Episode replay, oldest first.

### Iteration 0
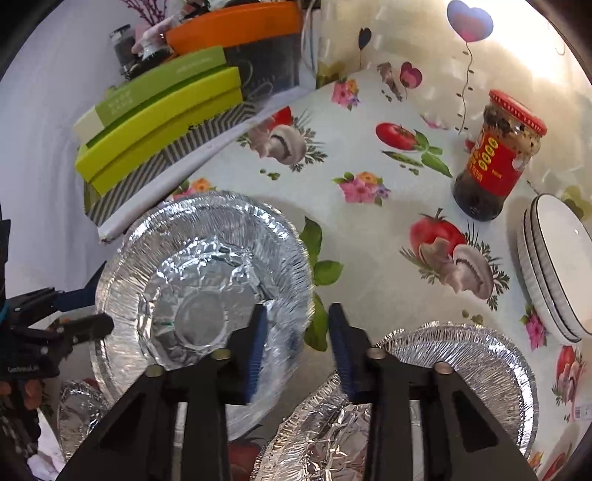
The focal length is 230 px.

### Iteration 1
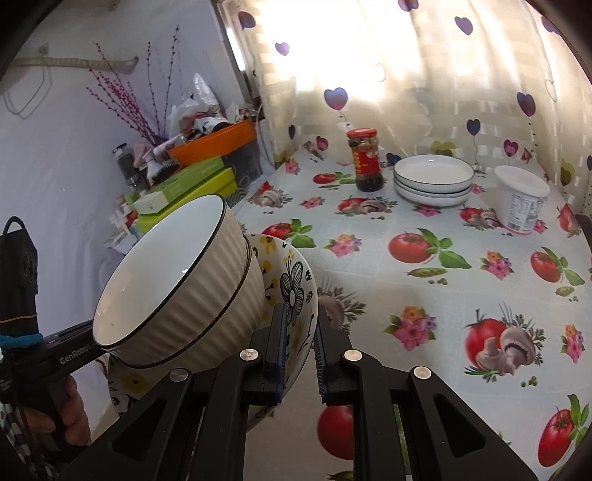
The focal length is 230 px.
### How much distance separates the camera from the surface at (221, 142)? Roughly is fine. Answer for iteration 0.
31 centimeters.

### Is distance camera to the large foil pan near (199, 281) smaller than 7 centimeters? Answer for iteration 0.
No.

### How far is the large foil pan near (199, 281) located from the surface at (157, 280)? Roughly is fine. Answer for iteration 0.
4 centimeters.

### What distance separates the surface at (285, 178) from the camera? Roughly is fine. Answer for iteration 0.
24 centimeters.

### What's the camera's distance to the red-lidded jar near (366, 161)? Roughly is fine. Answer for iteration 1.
43 centimeters.

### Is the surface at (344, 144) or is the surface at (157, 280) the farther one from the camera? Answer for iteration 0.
The surface at (344, 144).

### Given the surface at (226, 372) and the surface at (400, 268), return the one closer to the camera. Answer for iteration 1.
The surface at (226, 372).

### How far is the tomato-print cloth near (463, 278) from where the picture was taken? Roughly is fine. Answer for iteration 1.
24 centimeters.

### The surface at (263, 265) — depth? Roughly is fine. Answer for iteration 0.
17 centimeters.

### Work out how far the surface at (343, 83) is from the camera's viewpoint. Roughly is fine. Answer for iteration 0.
25 centimeters.

